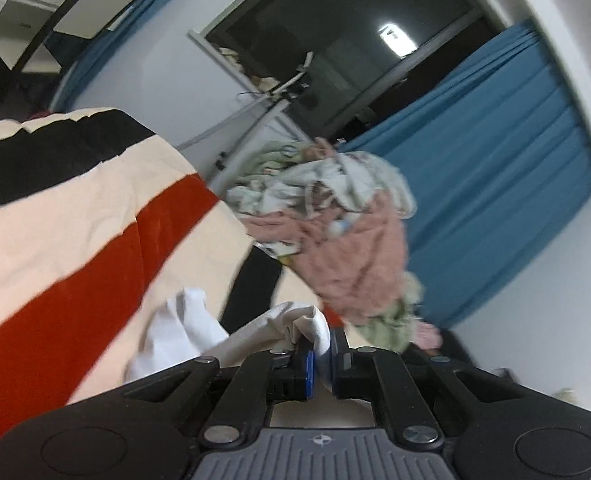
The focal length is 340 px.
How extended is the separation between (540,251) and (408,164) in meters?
1.199

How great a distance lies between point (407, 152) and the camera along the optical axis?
5.507 ft

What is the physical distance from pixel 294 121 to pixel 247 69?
1.294 ft

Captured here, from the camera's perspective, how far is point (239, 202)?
1343 millimetres

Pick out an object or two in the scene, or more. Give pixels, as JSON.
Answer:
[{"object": "white garment", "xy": [192, 329]}]

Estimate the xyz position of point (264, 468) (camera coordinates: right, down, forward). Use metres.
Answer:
(-0.006, 0.041, 0.050)

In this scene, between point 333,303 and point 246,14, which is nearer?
point 333,303

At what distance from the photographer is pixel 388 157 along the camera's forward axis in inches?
66.51

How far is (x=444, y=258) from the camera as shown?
6.312 ft

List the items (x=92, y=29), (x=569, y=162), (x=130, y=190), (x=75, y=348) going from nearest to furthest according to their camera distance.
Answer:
(x=75, y=348) < (x=130, y=190) < (x=92, y=29) < (x=569, y=162)

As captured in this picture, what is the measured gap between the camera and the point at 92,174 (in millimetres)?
405

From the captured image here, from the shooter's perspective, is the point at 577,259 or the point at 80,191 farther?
the point at 577,259

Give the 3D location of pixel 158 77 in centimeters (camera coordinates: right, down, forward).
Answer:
(-73.5, -85.6, 154.1)

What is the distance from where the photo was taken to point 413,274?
1.951 metres

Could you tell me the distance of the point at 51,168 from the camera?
1.086ft

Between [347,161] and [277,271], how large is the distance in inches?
32.02

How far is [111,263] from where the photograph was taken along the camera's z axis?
1.156 ft

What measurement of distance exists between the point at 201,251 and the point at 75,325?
29.7 cm
